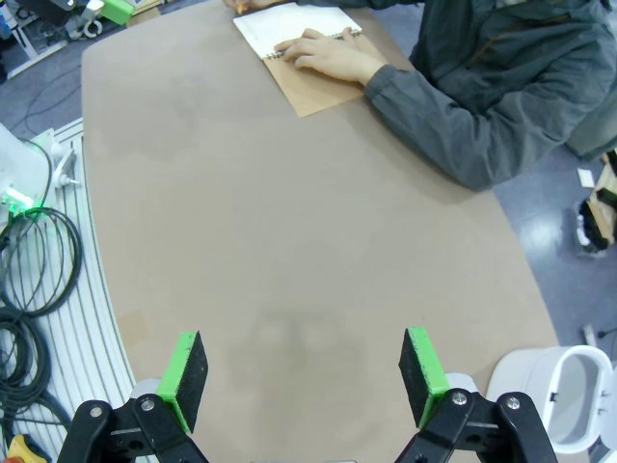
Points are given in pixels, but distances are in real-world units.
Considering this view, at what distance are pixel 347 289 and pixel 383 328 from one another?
6.9cm

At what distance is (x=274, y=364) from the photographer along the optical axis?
0.418 meters

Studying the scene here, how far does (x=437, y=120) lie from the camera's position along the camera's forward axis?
0.448 metres

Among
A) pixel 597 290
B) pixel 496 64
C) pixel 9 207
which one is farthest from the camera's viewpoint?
pixel 597 290

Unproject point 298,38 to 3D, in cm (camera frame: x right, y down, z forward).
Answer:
(-1.7, -34.5, 53.0)

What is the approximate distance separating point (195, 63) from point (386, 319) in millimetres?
528

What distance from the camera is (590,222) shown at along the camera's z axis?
54.77 inches

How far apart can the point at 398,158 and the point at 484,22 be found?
290 mm

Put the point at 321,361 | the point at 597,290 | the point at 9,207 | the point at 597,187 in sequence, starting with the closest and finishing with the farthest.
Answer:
the point at 321,361 → the point at 9,207 → the point at 597,290 → the point at 597,187

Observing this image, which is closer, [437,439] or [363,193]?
[437,439]

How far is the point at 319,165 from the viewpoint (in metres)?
0.499

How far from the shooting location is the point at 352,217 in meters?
0.479

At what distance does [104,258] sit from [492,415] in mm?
497

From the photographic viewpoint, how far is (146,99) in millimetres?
520

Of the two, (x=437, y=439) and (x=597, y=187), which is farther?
(x=597, y=187)

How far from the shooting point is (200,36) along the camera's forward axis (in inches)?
22.41

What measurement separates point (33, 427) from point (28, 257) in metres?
0.357

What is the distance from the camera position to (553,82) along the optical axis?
38.4 cm

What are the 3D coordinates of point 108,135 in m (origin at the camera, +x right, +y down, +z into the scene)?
(-0.331, -0.173, 0.497)

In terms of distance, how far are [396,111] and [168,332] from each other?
1.444 feet

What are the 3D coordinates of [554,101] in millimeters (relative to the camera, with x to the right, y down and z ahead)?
(346, -194, 376)

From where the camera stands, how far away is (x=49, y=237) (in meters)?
0.579

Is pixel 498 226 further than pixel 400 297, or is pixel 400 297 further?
pixel 498 226
